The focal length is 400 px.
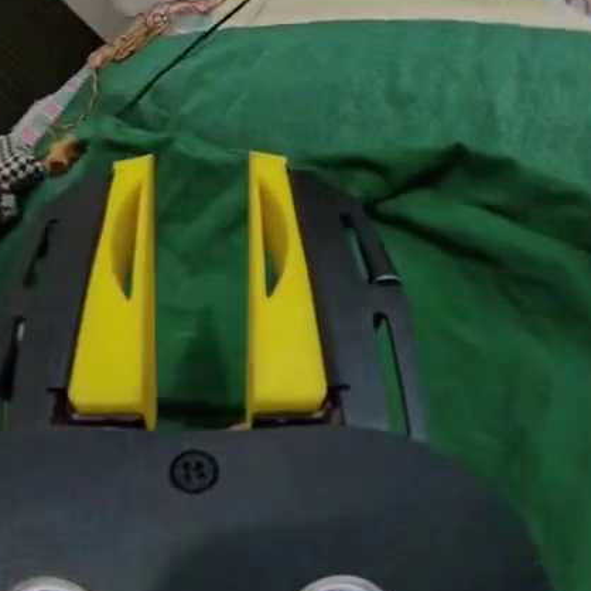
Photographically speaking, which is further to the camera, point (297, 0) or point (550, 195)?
point (297, 0)

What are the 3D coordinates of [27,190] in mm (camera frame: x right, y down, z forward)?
(-658, -229, 803)

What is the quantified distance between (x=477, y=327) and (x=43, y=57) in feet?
5.438

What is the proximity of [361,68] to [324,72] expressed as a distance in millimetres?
51

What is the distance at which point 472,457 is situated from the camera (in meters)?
0.231

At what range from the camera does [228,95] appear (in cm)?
51.8

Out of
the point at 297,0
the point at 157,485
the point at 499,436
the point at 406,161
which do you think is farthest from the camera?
the point at 297,0

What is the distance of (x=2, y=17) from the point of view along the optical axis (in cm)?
93.2

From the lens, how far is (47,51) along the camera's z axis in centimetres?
111.6

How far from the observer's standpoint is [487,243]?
26.7 centimetres

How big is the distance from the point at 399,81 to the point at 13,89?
1.506 m

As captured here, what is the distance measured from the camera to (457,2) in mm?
378

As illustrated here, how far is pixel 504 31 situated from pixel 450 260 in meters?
0.250

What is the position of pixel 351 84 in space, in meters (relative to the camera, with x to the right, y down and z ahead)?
(0.071, -0.225, 0.396)

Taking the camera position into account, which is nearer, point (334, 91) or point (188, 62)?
point (334, 91)

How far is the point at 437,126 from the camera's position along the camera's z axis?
1.060 ft

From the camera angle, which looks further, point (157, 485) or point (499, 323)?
point (499, 323)

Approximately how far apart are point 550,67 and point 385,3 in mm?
276

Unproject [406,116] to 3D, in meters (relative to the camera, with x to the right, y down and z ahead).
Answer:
(0.111, -0.158, 0.344)

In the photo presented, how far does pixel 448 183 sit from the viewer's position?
30.1 centimetres

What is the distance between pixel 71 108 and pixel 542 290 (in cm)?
124.5

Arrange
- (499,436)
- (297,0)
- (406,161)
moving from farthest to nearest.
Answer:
1. (297,0)
2. (406,161)
3. (499,436)

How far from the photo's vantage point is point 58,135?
913mm
